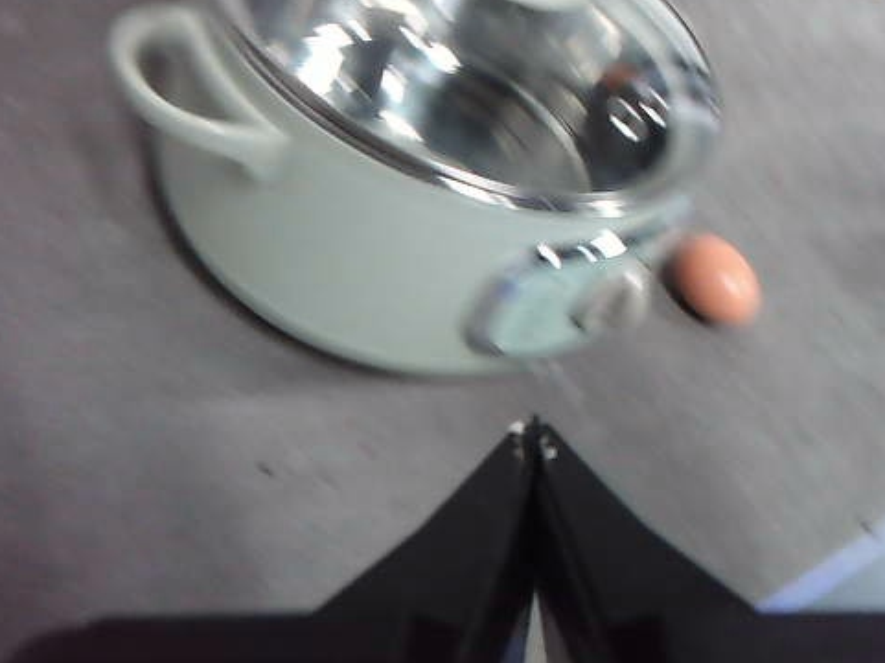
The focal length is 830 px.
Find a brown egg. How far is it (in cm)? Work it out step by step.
Pixel: (712, 275)
Edge pixels: (680, 244), (753, 317)
Size in pixels = √((753 - 680)² + (317 - 244)²) = 103 px
Actual size ≈ 6.2 cm
Distance from the camera = focal length × actual size / size in pixels = 830 × 6.2 / 103 = 50.0 cm
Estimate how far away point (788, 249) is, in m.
0.594
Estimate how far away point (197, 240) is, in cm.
35.8
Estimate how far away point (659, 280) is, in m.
0.514
